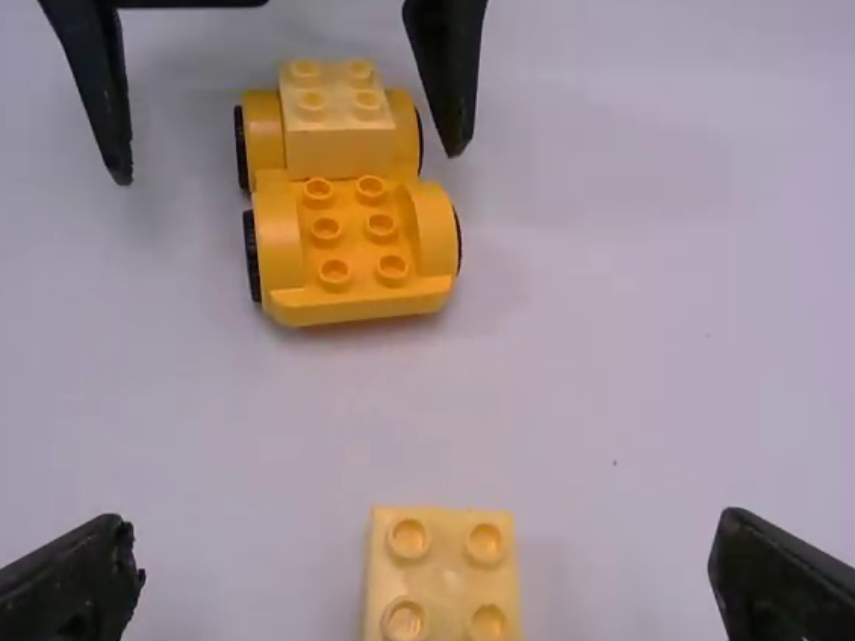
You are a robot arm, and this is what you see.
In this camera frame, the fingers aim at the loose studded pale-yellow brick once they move down.
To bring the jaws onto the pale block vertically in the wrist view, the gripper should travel 47 mm up.
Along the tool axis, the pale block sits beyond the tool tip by 111 mm.
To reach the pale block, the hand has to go left.
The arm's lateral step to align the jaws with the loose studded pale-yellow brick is 5 mm right.
